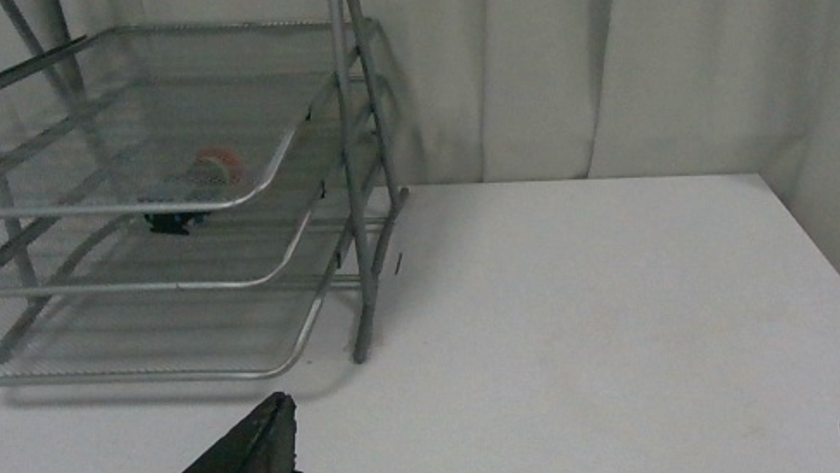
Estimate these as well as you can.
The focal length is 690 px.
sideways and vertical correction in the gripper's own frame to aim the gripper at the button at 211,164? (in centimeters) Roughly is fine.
It's 20 cm to the left and 11 cm down in the gripper's frame.
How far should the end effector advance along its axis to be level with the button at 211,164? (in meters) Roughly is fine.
0.34 m ahead.
